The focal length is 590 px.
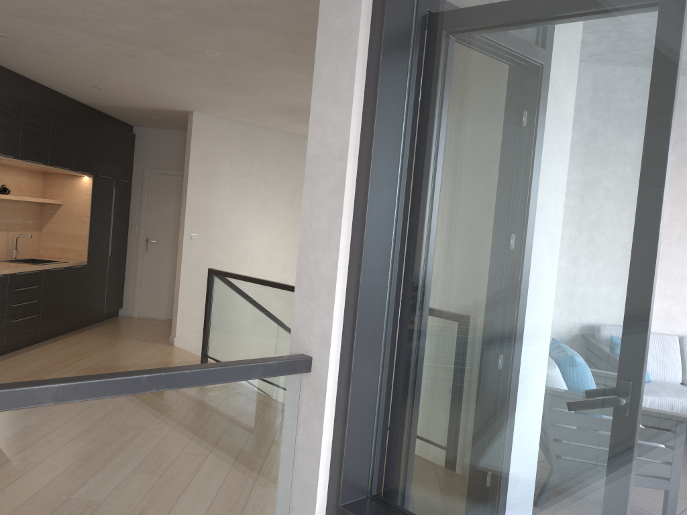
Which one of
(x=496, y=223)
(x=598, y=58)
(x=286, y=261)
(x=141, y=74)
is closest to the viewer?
(x=598, y=58)

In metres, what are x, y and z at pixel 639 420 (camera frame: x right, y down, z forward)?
(0.66, 0.37, 1.33)

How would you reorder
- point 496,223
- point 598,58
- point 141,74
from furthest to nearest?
point 141,74
point 496,223
point 598,58

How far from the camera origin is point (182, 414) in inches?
63.8

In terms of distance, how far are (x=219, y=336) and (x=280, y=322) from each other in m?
1.00

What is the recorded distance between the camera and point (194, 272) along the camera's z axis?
6966 mm

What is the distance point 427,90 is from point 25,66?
476 centimetres

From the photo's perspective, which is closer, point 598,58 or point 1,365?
point 598,58

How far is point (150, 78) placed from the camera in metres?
5.31

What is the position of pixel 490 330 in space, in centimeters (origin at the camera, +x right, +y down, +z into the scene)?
(40, 20, 162)

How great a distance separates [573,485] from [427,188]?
893 millimetres

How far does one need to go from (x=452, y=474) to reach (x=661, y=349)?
69 cm

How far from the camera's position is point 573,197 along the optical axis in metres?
1.46

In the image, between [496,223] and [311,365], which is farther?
[311,365]

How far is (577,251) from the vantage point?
1449 millimetres

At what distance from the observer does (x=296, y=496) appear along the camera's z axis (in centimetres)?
193

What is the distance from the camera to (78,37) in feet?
13.8

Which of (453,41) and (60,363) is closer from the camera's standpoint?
(453,41)

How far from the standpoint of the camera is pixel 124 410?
4.94 feet

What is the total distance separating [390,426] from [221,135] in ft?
18.9

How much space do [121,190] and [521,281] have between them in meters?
7.45

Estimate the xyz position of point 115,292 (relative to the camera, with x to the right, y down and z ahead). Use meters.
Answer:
(-3.14, 0.48, 8.19)

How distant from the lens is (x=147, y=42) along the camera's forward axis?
4.19 m
